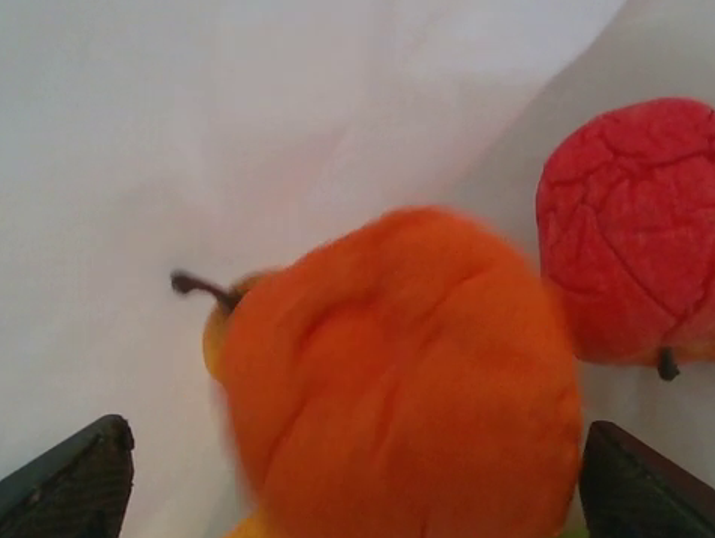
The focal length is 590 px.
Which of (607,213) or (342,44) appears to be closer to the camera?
(607,213)

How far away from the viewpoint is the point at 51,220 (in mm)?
302

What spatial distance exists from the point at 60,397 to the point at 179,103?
0.515 feet

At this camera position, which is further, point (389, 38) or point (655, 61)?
point (389, 38)

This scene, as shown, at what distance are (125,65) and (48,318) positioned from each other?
0.448ft

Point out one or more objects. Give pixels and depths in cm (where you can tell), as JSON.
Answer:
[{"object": "blurred orange fruit", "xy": [401, 391]}, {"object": "bag", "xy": [176, 73], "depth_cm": 30.3}, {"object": "red fruit", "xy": [679, 231], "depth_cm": 12.1}]

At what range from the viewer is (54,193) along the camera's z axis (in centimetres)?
30.1

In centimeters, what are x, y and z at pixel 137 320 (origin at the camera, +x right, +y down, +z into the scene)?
(-10.3, 2.4, 27.8)

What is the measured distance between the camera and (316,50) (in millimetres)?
264

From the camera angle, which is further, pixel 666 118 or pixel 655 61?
pixel 655 61

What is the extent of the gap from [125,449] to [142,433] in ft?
0.584

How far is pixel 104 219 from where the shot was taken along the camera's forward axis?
0.300 meters

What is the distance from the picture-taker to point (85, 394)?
0.930ft

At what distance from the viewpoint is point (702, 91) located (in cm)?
17.6

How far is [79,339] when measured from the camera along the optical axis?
292 mm

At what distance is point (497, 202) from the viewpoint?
0.201 meters

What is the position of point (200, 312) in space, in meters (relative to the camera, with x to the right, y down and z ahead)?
(-0.068, 0.019, 0.259)

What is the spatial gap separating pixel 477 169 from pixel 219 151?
0.131m
